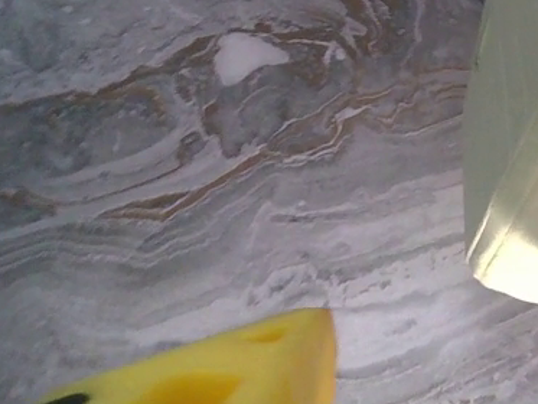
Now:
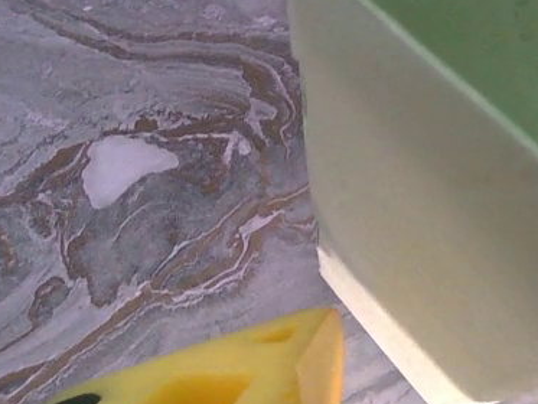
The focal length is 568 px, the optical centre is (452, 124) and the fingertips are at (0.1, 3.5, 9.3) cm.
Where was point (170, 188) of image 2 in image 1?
[282, 77]
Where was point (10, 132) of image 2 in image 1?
[159, 19]
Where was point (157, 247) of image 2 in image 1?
[272, 120]
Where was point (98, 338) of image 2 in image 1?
[228, 180]
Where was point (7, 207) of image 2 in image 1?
[158, 75]
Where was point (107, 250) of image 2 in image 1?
[234, 117]
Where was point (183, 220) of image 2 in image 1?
[292, 102]
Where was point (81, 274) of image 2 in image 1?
[214, 132]
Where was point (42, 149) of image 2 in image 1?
[183, 36]
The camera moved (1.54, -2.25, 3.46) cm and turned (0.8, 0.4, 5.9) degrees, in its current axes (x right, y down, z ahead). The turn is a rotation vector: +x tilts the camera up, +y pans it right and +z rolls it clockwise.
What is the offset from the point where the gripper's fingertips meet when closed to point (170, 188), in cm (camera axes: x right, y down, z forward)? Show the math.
Same point in image 1: (282, 77)
Lens distortion: small
Without the rotation = (282, 77) rotated by (-0.8, -0.4, -5.9) degrees = (274, 103)
Parallax in x = 274 − 170 = 104 px
Pixels from centre = 274 − 452 = -178 px
Depth = (focal length × move right − pixels from centre × move ahead) / parallax = (568 × 1.54 − (-178) × 3.46) / 104 = (874.72 − (-615.88)) / 104 = 1490.6 / 104 = 14.3 cm
Right of the camera = (x − centre x) × depth / focal length = (170 − 452) × 14.3 / 568 = -7.1 cm
Down from the camera = (y − centre y) × depth / focal length = (188 − 124) × 14.3 / 568 = 1.6 cm
Offset = (right, down, depth) − fingertips = (-7.1, 1.6, 14.3) − (0.1, 3.5, 9.3) = (-7.2, -1.9, 5.0) cm
Would closing now pinch that exact spot? no
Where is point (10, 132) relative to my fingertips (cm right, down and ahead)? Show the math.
Same point in image 1: (159, 19)
Lens distortion: small
Without the rotation = (159, 19) rotated by (-0.8, -0.4, -5.9) degrees = (146, 58)
Parallax in x = 146 − 10 = 136 px
Pixels from centre = 146 − 452 = -306 px
Depth = (focal length × move right − pixels from centre × move ahead) / parallax = (568 × 1.54 − (-306) × 3.46) / 136 = (874.72 − (-1058.76)) / 136 = 1933.48 / 136 = 14.2 cm
Right of the camera ≈ -11.2 cm
Down from the camera ≈ 0.2 cm
Offset = (right, down, depth) − fingertips = (-11.2, 0.2, 14.2) − (0.1, 3.5, 9.3) = (-11.3, -3.3, 4.9) cm
Would closing now pinch that exact spot? no
